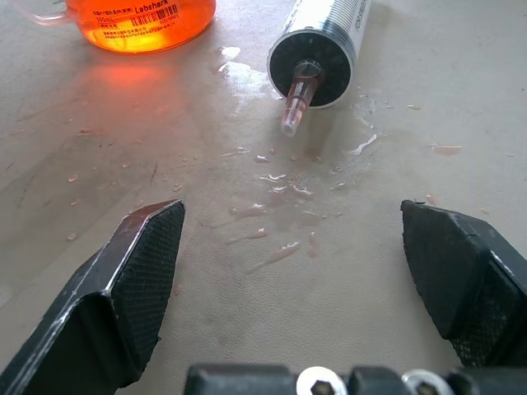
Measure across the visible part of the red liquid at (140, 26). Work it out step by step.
Actual size ≈ 6.8 cm
Edges: (77, 26), (207, 26)
Size in the image = 207 − 77 = 130 px
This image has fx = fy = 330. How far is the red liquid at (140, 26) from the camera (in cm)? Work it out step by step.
Distance = focal length × actual size / size in the image = 330 × 6.8 / 130 = 17.3 cm
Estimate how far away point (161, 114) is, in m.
0.148
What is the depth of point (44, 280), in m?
0.101
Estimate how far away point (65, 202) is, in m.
0.120
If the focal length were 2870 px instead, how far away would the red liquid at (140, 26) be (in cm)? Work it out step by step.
Distance = focal length × actual size / size in the image = 2870 × 6.8 / 130 = 150.1 cm
